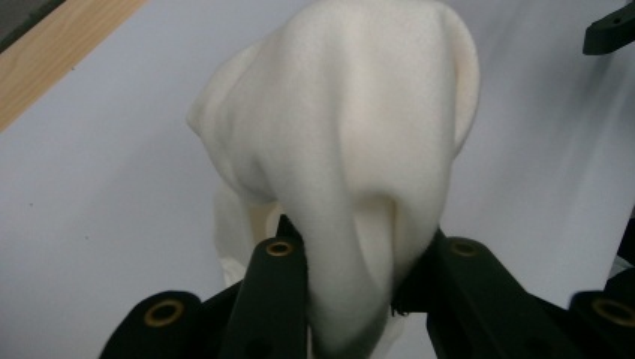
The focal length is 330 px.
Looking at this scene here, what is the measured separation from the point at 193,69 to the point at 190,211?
141 millimetres

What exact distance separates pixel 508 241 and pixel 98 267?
0.334 m

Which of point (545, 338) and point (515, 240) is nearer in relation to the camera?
point (545, 338)

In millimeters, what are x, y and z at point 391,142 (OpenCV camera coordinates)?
(15, -8, 67)

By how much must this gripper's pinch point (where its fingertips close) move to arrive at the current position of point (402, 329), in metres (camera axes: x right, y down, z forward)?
(0.053, 0.104, 0.127)

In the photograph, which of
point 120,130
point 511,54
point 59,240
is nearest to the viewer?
point 59,240

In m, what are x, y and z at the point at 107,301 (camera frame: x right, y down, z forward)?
(-0.163, 0.094, 0.249)

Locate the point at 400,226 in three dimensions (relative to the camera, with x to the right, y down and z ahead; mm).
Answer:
(18, 10, 72)

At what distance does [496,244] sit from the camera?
26.8 centimetres

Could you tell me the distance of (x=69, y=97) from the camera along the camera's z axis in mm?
301

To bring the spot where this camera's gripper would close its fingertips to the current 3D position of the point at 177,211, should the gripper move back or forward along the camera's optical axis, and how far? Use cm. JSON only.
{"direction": "forward", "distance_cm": 15.8}

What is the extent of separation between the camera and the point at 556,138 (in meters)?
0.299

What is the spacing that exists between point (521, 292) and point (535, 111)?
311 mm

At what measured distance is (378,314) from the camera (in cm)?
7.3

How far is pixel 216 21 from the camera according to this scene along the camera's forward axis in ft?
1.092

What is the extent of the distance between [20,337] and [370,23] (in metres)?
0.325

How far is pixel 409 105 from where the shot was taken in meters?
0.066

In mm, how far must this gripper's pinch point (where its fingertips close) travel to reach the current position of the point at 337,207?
48

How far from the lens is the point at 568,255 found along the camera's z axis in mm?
266

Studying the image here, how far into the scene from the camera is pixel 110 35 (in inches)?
12.77

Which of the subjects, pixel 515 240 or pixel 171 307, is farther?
pixel 515 240

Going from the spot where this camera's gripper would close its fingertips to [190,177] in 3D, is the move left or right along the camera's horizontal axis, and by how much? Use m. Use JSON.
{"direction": "left", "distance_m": 0.119}

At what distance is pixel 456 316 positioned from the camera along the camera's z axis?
6.2 centimetres

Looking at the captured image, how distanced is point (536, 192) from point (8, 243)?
1.457 ft

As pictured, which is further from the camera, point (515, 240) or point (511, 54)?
point (511, 54)

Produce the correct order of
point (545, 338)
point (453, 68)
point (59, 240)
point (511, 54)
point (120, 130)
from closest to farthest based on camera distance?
point (545, 338)
point (453, 68)
point (59, 240)
point (120, 130)
point (511, 54)
